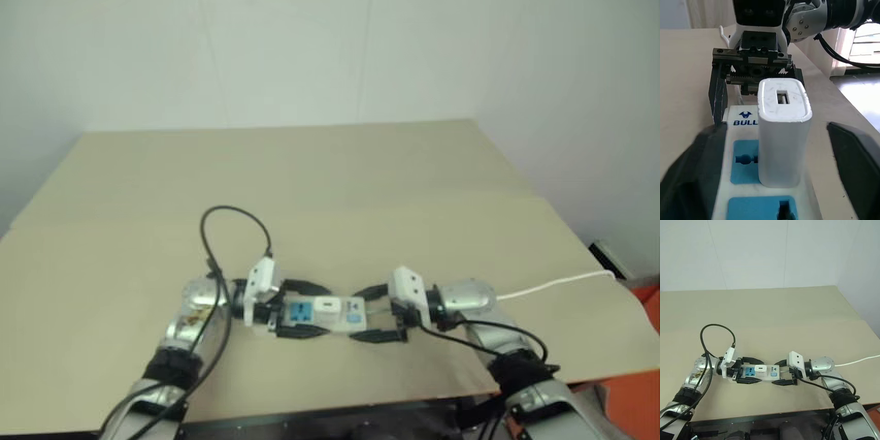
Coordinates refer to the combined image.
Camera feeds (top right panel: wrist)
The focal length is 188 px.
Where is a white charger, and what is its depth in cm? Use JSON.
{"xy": [783, 132], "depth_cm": 8.1}
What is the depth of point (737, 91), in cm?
22.4
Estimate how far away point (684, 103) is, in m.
0.24
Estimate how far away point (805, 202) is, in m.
0.09
